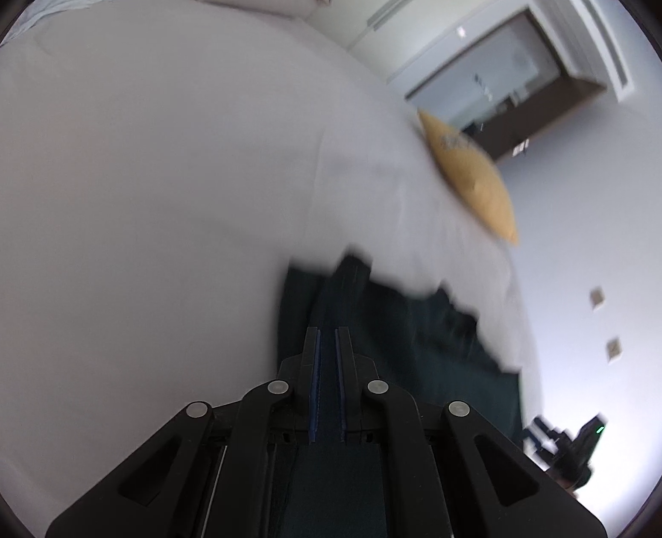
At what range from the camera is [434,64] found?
169.3 cm

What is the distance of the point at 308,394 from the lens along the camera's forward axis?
0.263ft

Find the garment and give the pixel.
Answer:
[398, 333]

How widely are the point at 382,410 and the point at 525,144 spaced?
2.433 m

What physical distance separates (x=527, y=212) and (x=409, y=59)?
141.5 centimetres

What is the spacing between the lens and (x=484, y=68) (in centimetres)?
228.8

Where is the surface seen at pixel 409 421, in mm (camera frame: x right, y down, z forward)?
(22, 43, 63)

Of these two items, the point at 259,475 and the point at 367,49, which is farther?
the point at 367,49

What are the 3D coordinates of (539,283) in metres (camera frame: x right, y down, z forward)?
(1.357, 0.094, 1.333)

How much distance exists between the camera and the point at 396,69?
1.474 metres

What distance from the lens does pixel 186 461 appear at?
0.046m

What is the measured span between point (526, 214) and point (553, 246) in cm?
35.8

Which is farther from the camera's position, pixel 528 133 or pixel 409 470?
pixel 528 133

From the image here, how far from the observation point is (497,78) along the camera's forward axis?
2.382m

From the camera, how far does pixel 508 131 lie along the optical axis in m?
1.771

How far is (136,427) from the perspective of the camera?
9.7 cm

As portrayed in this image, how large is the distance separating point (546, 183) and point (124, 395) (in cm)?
235.8
